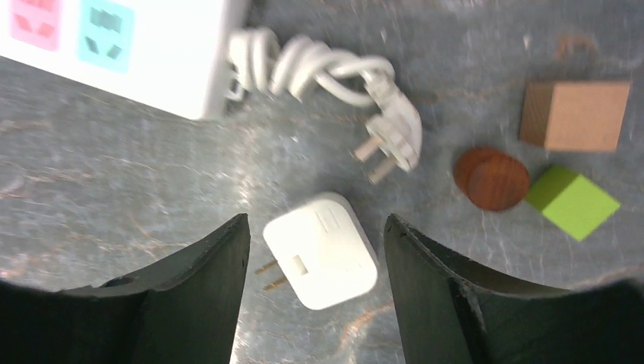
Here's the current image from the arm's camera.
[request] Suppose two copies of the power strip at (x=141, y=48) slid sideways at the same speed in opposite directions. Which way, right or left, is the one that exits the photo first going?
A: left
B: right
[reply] A
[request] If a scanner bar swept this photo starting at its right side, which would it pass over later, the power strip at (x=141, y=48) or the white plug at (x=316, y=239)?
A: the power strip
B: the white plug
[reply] A
